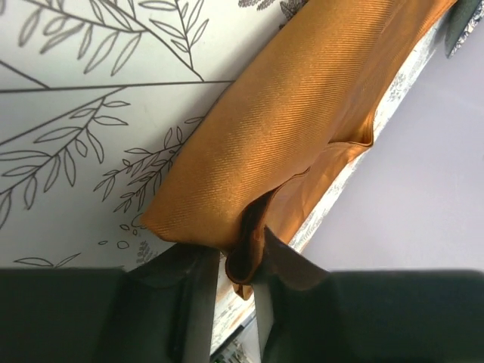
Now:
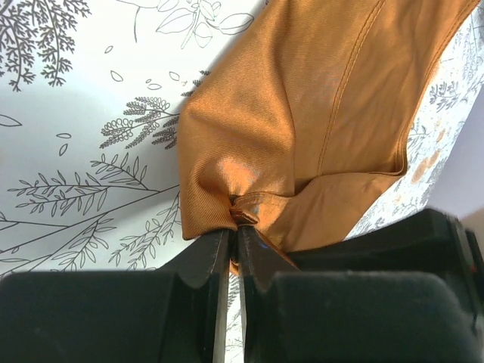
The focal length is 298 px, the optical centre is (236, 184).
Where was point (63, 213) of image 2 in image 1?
[48, 49]
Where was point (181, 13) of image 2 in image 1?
out of view
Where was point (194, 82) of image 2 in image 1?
out of view
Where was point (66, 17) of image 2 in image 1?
out of view
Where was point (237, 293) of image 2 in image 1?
hidden
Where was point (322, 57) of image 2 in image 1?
out of view
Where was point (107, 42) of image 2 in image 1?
out of view
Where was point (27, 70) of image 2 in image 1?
out of view
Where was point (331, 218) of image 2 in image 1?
[307, 184]
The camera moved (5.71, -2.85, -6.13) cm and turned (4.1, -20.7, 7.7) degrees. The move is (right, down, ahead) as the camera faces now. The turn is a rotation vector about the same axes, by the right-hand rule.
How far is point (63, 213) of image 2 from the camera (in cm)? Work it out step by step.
Same point in image 1: (48, 49)
Lens distortion: small
Corrected for the turn = (48, 49) rotated by (-4.1, 20.7, -7.7) degrees = (166, 106)
Disparity in y = 106 - 213 = -107 px
Pixels from centre = 106 - 184 = -78 px
Depth = (focal length · move down - pixels from centre · move ahead) / disparity = (298 · (-2.85) - (-78) · (-6.13)) / (-107) = (-849.3 - 478.14) / (-107) = -1327.44 / (-107) = 12.4 cm
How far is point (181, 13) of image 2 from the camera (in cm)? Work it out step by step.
Same point in image 1: out of view, so can't triangulate
Depth ≈ 11.9 cm
